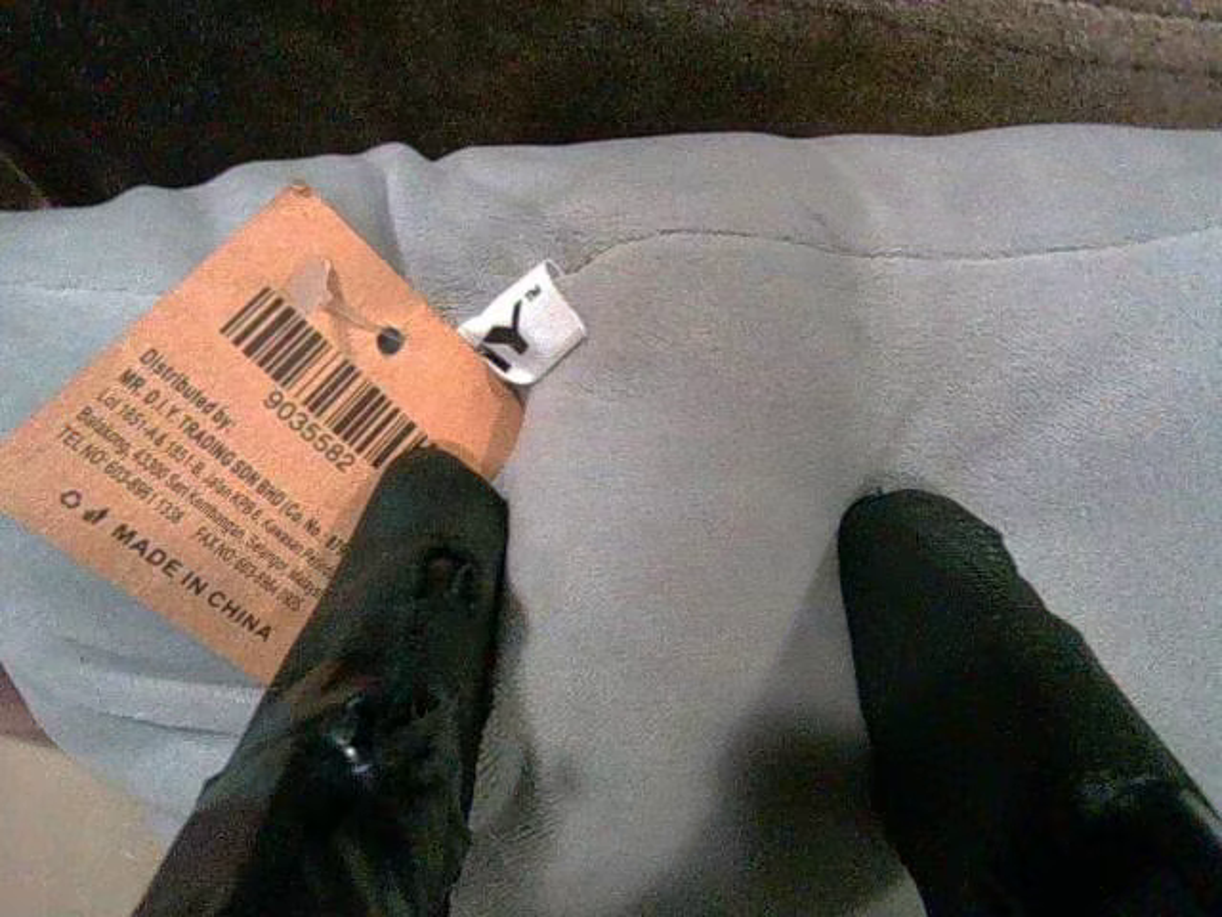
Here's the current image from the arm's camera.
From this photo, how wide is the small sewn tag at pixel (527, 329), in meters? My estimate is 0.013 m.
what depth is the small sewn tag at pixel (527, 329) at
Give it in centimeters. 9.7 cm from the camera.
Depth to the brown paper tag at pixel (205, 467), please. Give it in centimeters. Roughly 8.8 cm.
